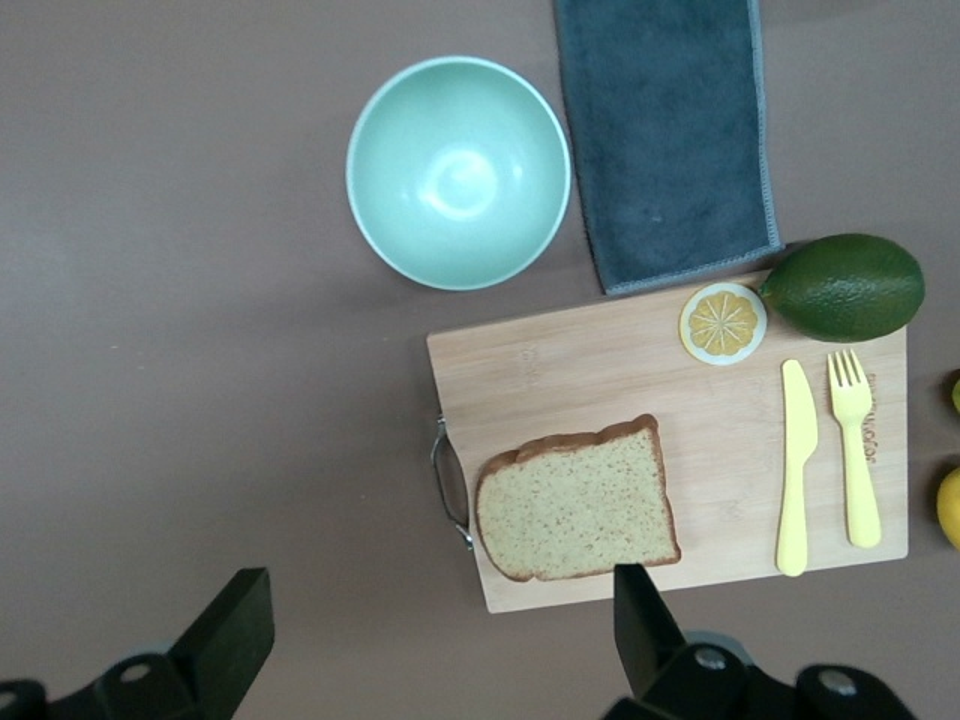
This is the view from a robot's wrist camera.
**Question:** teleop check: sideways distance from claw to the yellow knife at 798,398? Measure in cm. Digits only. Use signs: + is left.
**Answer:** -23.9

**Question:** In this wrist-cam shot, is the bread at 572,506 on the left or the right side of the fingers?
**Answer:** right

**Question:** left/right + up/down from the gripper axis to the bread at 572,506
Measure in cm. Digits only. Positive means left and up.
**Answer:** -7.9, -7.8

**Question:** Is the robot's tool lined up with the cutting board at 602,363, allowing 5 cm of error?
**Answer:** No.

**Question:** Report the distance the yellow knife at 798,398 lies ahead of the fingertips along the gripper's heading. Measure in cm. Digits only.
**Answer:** 25.0

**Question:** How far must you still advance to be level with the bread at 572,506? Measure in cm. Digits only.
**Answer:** 25.9

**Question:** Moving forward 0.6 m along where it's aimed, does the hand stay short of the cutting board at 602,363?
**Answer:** No.

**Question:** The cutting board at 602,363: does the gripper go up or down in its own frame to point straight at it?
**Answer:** up

